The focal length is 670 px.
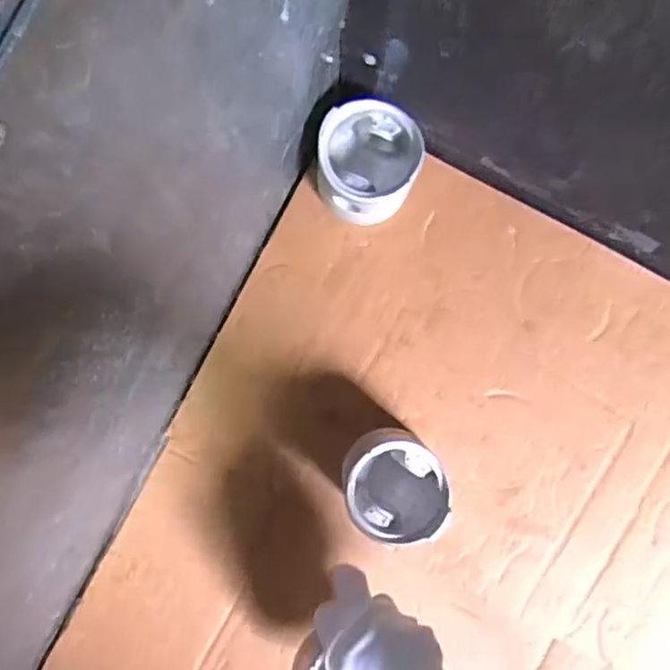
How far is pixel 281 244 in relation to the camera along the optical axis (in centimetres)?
62.7

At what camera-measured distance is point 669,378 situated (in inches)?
24.53

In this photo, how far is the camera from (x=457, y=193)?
62.9cm

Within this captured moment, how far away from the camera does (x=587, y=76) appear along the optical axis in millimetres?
421

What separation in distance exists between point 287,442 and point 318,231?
0.651 ft

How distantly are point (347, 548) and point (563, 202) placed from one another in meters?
0.372

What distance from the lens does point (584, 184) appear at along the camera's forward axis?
22.49 inches

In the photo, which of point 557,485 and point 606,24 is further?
point 557,485

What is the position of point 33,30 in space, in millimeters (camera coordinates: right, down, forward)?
(-76, -77, 168)

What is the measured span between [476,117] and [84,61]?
419 millimetres

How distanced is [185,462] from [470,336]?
28.9 centimetres

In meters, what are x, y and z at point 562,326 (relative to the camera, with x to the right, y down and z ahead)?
(0.212, -0.008, 0.625)

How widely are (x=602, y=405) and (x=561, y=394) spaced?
0.040 m

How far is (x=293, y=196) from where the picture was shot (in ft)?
2.072

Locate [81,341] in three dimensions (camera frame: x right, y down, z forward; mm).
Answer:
(-134, 4, 356)

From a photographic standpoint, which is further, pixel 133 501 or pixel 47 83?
pixel 133 501

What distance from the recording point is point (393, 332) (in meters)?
0.621

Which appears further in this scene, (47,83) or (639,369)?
(639,369)

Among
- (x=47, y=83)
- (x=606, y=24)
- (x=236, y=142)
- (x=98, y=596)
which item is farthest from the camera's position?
(x=98, y=596)

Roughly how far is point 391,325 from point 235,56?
1.103ft

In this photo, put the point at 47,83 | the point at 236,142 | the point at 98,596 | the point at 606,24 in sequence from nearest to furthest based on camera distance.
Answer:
the point at 47,83, the point at 606,24, the point at 236,142, the point at 98,596

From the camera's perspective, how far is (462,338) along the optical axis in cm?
62.5

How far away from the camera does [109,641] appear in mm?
613
